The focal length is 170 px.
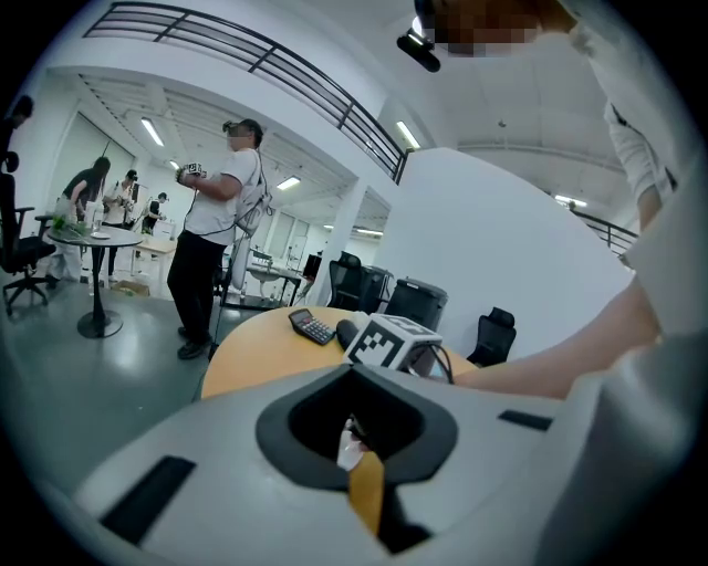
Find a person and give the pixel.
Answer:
(215,237)

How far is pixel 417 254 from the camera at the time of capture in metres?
2.521

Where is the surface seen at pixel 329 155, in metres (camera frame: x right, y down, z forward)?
(-0.352, -1.821, 2.026)

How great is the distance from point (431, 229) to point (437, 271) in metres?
0.696

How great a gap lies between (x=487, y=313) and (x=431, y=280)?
869 mm

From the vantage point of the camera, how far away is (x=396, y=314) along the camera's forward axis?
1862 millimetres

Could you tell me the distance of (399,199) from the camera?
2978mm

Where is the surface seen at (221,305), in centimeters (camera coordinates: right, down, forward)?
(-180.2, 31.1, 192.6)

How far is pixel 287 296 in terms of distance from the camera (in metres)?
2.559

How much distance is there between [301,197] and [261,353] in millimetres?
4904

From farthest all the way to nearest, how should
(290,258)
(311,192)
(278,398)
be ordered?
(290,258) → (311,192) → (278,398)

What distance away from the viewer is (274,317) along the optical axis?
52.6cm

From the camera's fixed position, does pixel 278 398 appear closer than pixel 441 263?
Yes

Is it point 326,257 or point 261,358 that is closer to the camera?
point 261,358

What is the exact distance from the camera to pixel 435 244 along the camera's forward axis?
2.345m

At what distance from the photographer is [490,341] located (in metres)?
1.504

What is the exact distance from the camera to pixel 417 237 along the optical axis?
8.458 ft

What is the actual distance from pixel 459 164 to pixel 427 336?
3423mm
